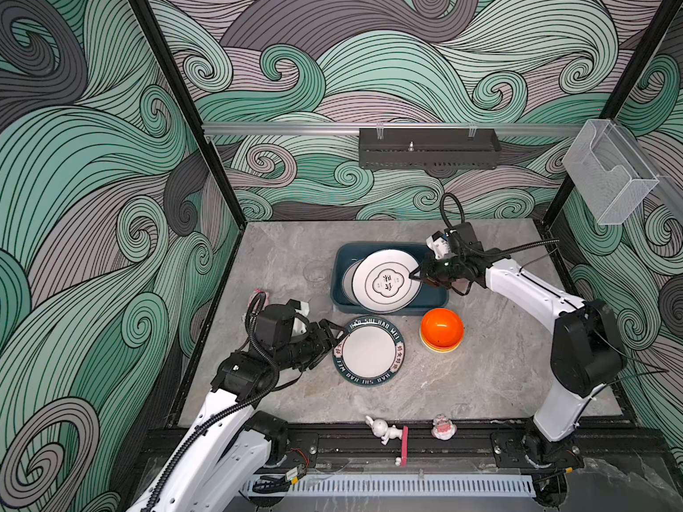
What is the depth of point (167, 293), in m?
0.856
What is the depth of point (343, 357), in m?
0.884
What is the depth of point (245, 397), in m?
0.494
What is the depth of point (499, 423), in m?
0.818
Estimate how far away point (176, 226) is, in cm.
89.7
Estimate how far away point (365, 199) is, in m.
1.208
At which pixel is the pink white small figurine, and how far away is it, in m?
(443, 428), 0.747 m
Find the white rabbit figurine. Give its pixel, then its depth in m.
(380, 428), 0.752 m
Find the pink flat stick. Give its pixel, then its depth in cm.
(405, 429), 74.3 cm
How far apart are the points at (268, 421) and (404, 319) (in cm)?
46.0
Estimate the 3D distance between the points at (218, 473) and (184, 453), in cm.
14.5
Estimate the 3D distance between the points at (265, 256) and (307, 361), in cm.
58.2
